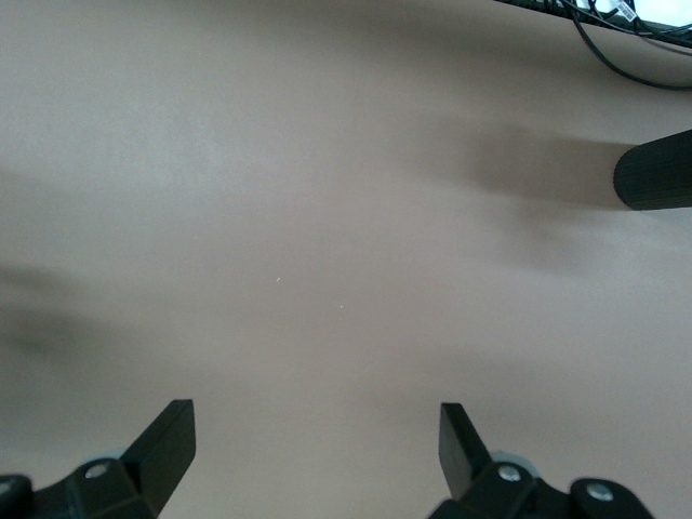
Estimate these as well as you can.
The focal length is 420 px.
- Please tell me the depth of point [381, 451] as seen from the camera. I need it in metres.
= 0.622
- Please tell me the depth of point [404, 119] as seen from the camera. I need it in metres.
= 0.591
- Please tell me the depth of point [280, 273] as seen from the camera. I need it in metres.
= 0.600
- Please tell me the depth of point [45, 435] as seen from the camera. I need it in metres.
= 0.605
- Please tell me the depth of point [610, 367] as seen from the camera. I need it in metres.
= 0.624
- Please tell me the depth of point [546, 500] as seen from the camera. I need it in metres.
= 0.101
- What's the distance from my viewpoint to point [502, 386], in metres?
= 0.621
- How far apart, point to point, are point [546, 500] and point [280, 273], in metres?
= 0.521
